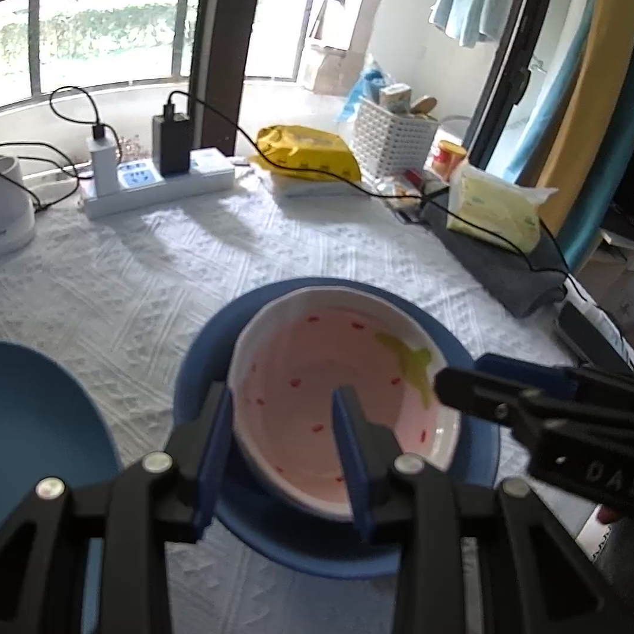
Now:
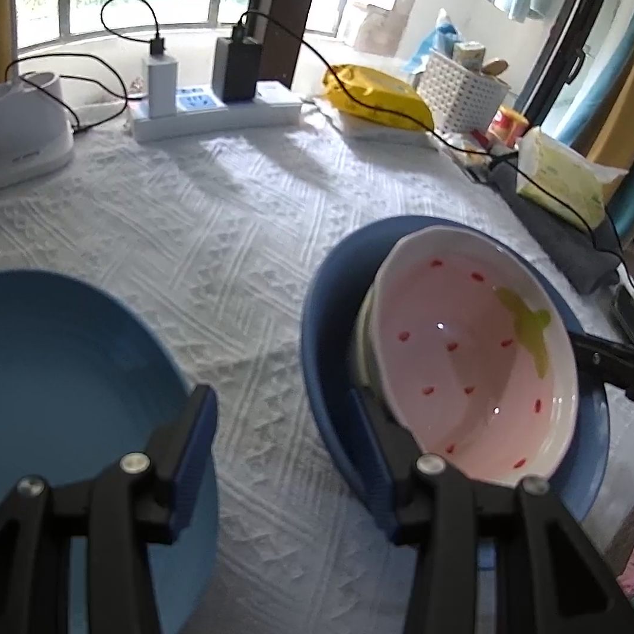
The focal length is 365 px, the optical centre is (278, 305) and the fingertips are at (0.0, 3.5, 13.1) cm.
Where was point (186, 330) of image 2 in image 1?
[122, 386]
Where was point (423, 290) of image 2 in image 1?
[305, 342]
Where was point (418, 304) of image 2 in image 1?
[303, 355]
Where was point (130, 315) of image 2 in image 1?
[71, 379]
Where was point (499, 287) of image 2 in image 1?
[379, 332]
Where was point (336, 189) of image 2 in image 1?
[260, 250]
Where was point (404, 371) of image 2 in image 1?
[294, 413]
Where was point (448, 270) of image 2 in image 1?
[326, 323]
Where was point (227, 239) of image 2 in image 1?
[159, 306]
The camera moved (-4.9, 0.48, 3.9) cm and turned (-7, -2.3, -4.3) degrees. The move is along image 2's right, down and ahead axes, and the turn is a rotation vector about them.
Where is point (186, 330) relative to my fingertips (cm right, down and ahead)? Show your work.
Match in image 1: (122, 386)
Lens distortion: too large to triangulate
Depth ~ 20.3 cm
Right of the camera ~ -5.3 cm
Down from the camera ~ 1.4 cm
Offset = (right, down, depth) - fingertips = (-5.3, 1.4, 20.3) - (0.0, 3.5, 13.1) = (-5.3, -2.1, 7.2) cm
Between the fingers? no
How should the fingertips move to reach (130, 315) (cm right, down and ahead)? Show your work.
Match in image 1: (71, 379)
Lens distortion: too large to triangulate
Depth ~ 14.6 cm
Right of the camera ~ -6.3 cm
Down from the camera ~ 0.4 cm
Offset = (right, down, depth) - fingertips = (-6.3, 0.4, 14.6) - (0.0, 3.5, 13.1) = (-6.3, -3.1, 1.5) cm
Between the fingers? no
